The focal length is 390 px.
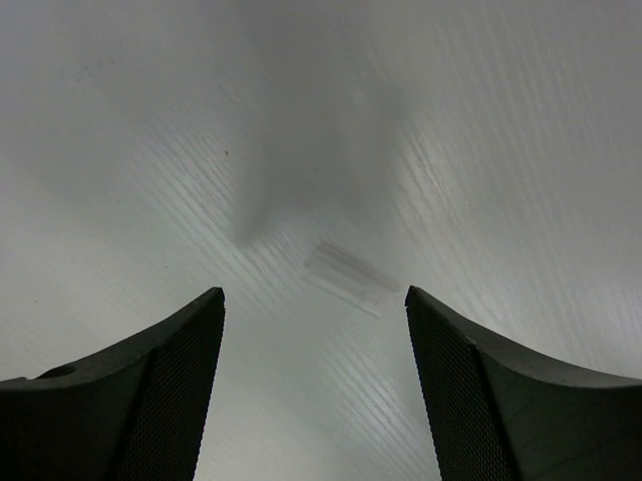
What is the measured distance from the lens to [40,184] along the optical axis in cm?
15.6

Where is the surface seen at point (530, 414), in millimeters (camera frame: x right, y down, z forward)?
(34, 28, 62)

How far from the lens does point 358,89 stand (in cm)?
14.1

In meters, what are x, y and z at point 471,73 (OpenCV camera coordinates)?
(0.055, -0.060, 0.139)

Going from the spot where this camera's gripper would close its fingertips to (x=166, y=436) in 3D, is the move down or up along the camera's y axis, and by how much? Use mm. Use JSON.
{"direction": "down", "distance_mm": 25}

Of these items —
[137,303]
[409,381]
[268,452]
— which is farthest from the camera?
[268,452]

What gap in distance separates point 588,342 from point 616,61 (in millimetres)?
132

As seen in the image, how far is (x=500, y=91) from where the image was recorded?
0.142 meters

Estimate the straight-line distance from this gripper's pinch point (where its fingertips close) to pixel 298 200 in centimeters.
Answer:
3.9

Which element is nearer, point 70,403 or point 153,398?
point 70,403

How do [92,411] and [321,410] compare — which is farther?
[321,410]

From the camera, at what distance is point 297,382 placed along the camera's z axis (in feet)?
0.675

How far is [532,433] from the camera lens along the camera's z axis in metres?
0.062

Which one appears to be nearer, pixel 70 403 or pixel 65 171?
pixel 70 403

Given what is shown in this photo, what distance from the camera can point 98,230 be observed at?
0.165 m

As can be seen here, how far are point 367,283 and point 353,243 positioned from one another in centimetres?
2.2

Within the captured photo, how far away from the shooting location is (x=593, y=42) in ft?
0.443

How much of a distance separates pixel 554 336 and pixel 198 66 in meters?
0.201

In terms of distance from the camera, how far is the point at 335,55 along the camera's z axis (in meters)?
0.136

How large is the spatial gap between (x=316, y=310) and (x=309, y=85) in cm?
9.9

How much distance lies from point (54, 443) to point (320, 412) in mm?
176

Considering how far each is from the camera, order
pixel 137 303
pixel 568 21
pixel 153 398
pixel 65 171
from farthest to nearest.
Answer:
pixel 137 303, pixel 65 171, pixel 568 21, pixel 153 398

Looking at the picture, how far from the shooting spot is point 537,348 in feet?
0.644

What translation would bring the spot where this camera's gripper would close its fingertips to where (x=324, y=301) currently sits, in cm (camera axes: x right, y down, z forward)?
(0.5, 0.7, 3.4)

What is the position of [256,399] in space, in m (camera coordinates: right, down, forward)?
(-0.034, 0.086, 0.211)

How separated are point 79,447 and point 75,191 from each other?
12.6 centimetres

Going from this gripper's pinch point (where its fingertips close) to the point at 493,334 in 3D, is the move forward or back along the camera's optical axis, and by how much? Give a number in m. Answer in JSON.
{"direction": "back", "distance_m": 0.053}
